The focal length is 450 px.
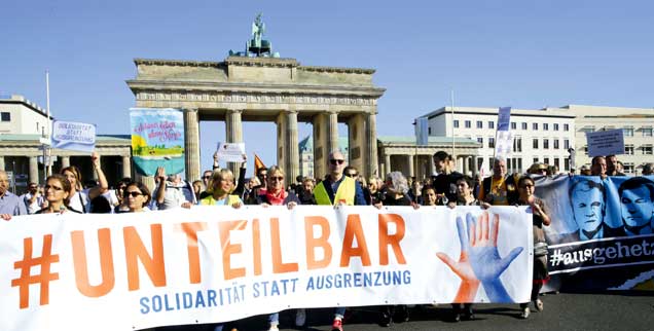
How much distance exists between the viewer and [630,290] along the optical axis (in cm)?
712

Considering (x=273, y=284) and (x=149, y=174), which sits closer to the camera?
(x=273, y=284)

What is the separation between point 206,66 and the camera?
4556cm

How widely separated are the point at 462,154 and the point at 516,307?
208ft

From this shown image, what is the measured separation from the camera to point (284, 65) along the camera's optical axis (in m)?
47.5

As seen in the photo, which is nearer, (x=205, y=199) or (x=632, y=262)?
(x=205, y=199)

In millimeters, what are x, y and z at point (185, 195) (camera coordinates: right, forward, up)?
(-2598, 8211, -557)

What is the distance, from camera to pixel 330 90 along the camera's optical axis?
158 feet

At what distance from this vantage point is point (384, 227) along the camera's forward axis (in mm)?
5750

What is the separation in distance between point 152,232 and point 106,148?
5153 centimetres

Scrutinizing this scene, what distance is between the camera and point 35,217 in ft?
15.1

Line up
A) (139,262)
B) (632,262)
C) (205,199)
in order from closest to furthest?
1. (139,262)
2. (205,199)
3. (632,262)

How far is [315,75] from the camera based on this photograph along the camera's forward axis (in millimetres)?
48656

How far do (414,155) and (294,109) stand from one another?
24041 mm

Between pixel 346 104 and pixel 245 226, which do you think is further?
pixel 346 104

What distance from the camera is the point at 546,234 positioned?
7.07 m

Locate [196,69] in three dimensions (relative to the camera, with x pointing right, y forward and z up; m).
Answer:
(-13.21, 45.38, 9.76)

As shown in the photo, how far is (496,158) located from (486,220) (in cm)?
203

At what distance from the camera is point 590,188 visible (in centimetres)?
733

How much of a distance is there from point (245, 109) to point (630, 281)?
42.5 m

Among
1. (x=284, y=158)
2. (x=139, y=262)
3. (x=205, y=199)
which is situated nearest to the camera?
(x=139, y=262)

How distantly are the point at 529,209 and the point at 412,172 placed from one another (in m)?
59.8

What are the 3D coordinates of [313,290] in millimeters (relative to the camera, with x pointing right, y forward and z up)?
(-168, 5406, -1511)
